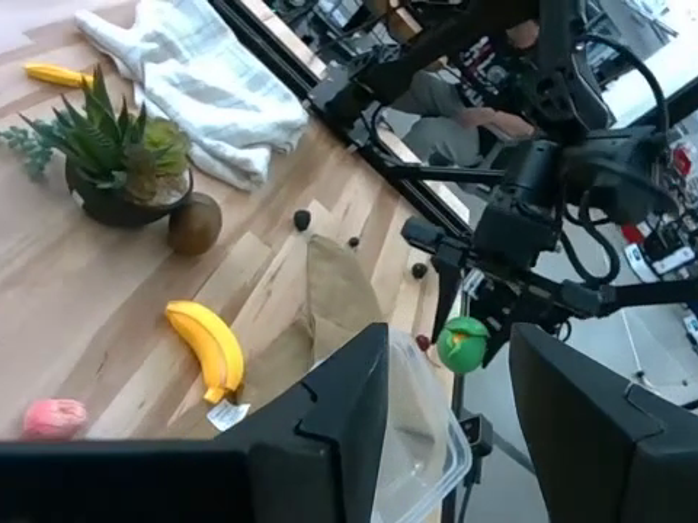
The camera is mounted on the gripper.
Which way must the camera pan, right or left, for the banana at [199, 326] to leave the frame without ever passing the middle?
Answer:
right
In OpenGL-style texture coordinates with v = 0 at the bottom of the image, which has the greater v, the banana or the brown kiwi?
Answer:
the brown kiwi
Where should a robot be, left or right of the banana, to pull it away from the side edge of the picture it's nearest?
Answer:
right
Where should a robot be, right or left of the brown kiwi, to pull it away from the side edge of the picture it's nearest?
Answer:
right
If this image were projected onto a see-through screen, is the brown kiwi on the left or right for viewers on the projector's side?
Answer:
left
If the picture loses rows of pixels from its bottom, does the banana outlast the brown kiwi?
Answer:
no
